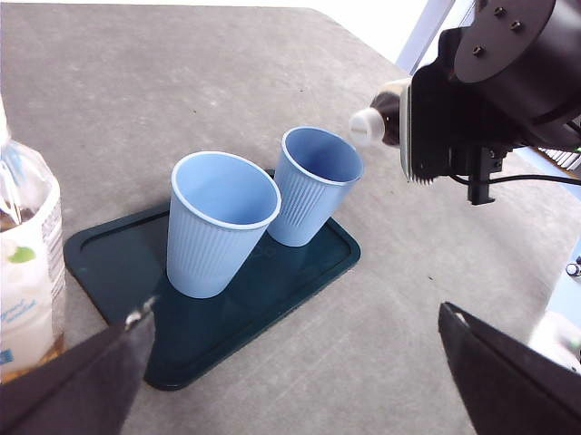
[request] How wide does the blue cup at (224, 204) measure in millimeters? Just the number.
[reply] 76
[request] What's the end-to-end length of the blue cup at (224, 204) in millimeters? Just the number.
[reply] 121
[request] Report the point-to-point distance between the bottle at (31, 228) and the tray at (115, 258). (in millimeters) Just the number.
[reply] 204
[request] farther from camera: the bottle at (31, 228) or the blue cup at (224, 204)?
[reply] blue cup
